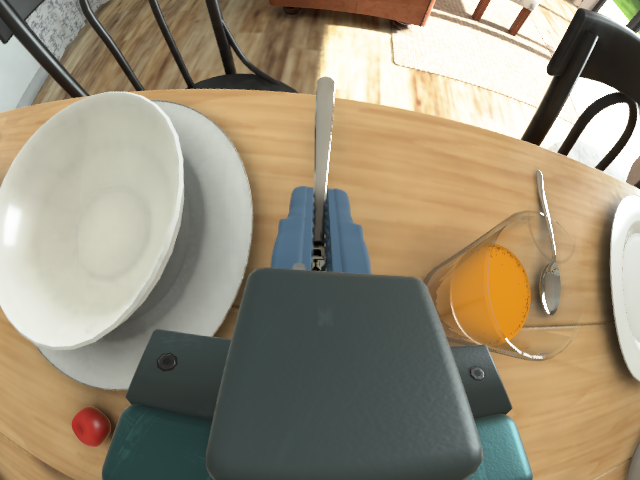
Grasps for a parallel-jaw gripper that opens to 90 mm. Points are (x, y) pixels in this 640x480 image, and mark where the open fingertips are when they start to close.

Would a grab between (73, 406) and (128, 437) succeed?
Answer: Yes

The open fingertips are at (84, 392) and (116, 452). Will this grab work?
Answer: Yes

